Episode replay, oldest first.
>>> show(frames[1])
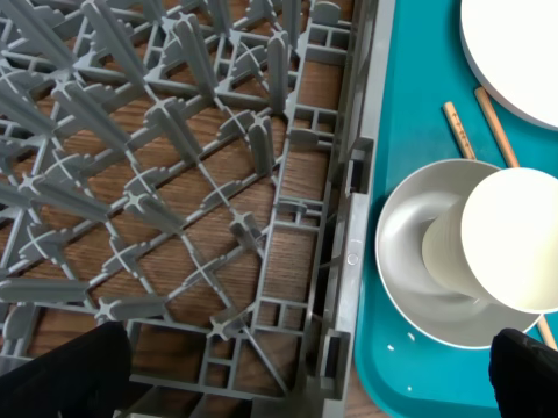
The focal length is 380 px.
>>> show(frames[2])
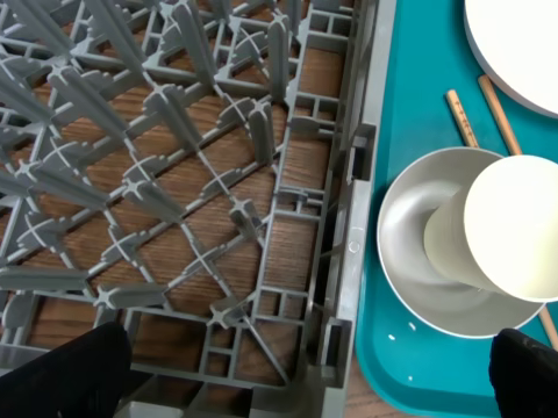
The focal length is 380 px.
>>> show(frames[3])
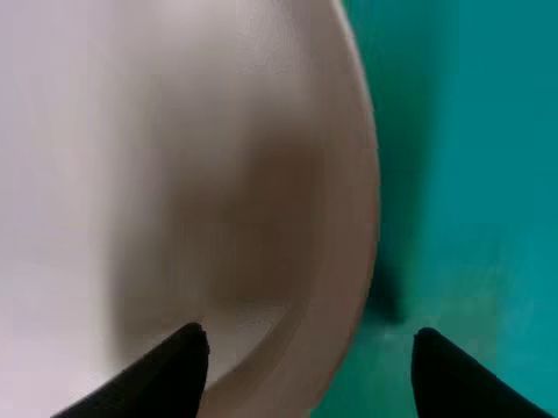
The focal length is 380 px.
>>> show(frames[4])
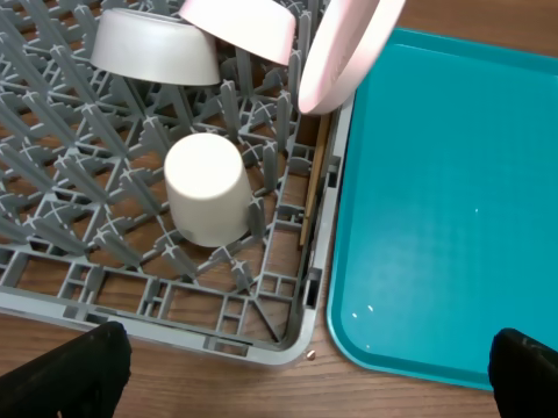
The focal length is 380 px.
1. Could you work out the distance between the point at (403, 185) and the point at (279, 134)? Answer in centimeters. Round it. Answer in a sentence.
Going straight from the point at (403, 185) to the point at (279, 134) covers 15cm.
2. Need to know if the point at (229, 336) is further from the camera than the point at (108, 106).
no
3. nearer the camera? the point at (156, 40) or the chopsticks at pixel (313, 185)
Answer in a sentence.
Between the chopsticks at pixel (313, 185) and the point at (156, 40), the nearer to the camera turns out to be the point at (156, 40).
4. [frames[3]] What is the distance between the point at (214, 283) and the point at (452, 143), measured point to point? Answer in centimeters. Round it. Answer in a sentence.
The distance of the point at (214, 283) from the point at (452, 143) is about 7cm.
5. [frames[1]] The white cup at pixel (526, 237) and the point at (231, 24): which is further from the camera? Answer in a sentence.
Checking the white cup at pixel (526, 237) against the point at (231, 24), the farther from the camera turns out to be the point at (231, 24).
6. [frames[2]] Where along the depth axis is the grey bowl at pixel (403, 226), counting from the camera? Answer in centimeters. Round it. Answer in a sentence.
Looking through the camera, the grey bowl at pixel (403, 226) is about 27cm away.
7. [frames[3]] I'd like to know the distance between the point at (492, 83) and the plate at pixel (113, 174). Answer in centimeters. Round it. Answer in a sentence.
The distance separating the point at (492, 83) and the plate at pixel (113, 174) is roughly 10cm.
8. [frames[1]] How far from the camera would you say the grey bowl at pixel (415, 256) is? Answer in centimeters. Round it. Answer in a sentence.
The distance between the lens and the grey bowl at pixel (415, 256) is 27cm.
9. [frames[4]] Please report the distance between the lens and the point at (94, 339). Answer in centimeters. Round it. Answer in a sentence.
The estimated depth of the point at (94, 339) from the camera is 9cm.
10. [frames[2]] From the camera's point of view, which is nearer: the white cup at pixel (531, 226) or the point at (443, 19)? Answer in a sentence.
Of the point at (443, 19) and the white cup at pixel (531, 226), the one nearer the lens is the white cup at pixel (531, 226).
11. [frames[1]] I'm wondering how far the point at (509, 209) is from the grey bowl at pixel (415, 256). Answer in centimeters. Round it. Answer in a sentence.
The grey bowl at pixel (415, 256) and the point at (509, 209) are 9cm apart.
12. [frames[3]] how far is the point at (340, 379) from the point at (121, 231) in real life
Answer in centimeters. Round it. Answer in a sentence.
Going straight from the point at (121, 231) to the point at (340, 379) covers 8cm.
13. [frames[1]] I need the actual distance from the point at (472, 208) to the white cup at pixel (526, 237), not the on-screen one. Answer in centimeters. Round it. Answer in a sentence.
The distance of the point at (472, 208) from the white cup at pixel (526, 237) is about 4cm.
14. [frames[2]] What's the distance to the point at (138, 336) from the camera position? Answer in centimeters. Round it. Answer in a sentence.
The distance from the camera to the point at (138, 336) is 26cm.
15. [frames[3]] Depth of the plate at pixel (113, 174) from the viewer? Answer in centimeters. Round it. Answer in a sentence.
The plate at pixel (113, 174) is at a depth of 10cm.
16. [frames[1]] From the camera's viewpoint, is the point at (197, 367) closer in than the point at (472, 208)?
no
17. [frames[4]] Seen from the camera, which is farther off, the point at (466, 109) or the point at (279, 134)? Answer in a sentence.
Seen from the camera, of the point at (466, 109) and the point at (279, 134) the further one is the point at (466, 109).
